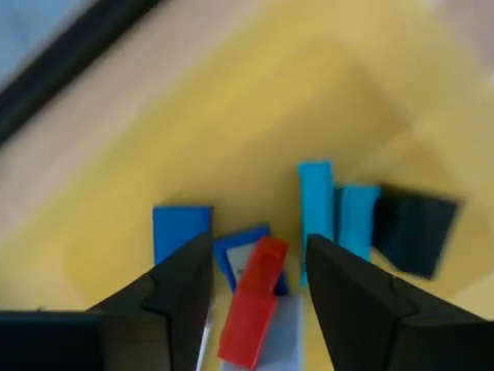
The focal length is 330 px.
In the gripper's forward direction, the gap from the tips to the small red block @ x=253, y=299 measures 1 cm.
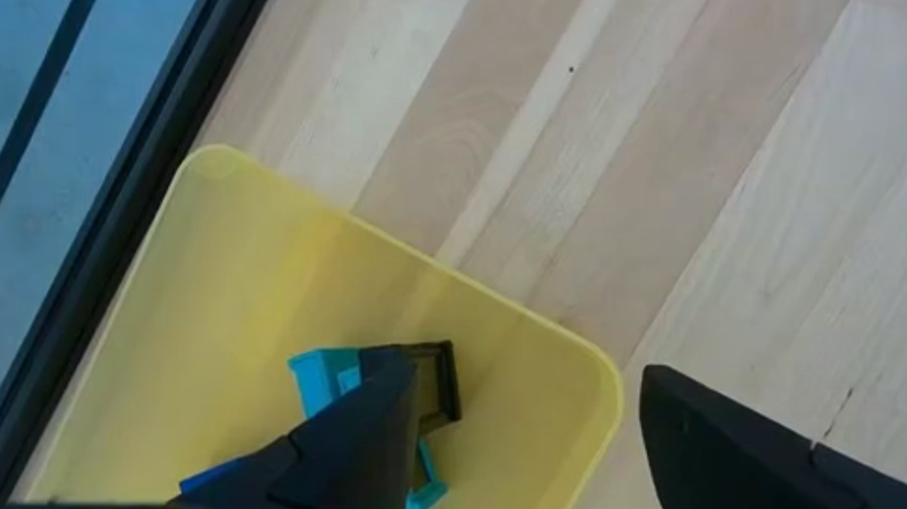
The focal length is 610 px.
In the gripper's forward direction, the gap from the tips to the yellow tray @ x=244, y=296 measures 18 cm.
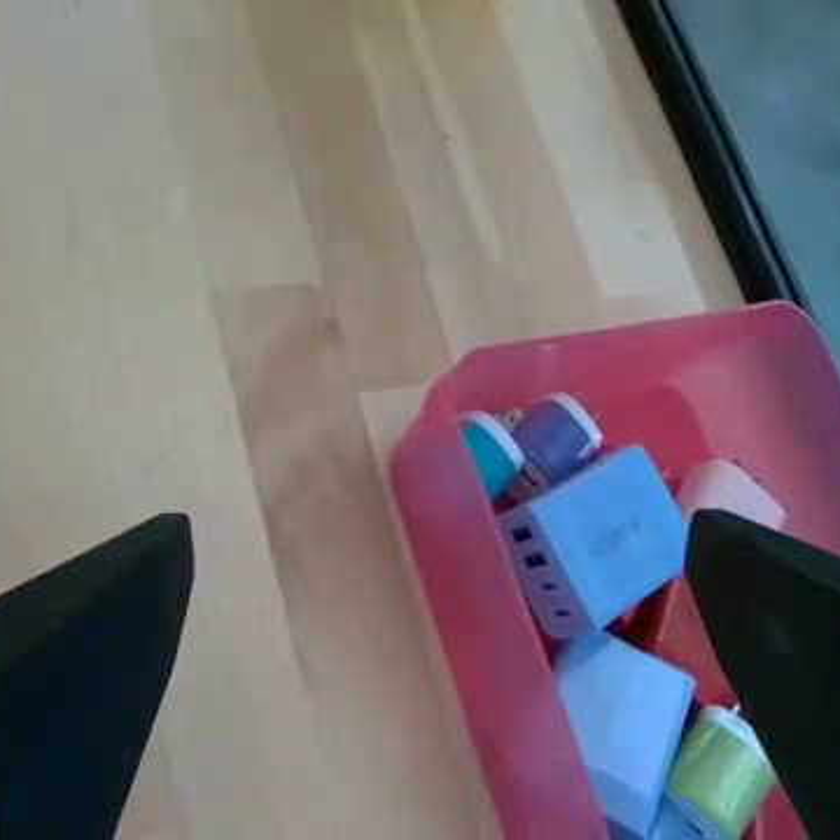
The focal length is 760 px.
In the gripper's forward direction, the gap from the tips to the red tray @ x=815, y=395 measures 20 cm.
